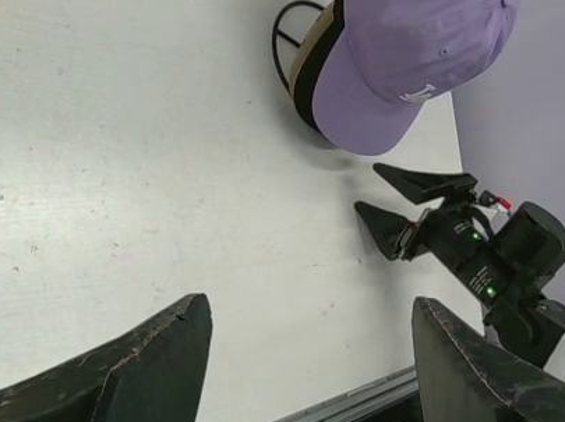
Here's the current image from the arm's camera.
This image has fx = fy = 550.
What's the distance from my viewpoint to the point at (x=175, y=389)? Use a full sentence. -> The distance from the camera to the point at (x=175, y=389) comes out to 0.116 m.
What's the distance from my viewpoint to the point at (x=371, y=282)? Use a full sentence. -> The distance from the camera to the point at (x=371, y=282) comes out to 0.695 m.
What's the distance from my viewpoint to the point at (x=324, y=71)? Use a full sentence. -> The distance from the camera to the point at (x=324, y=71) comes out to 0.558 m.
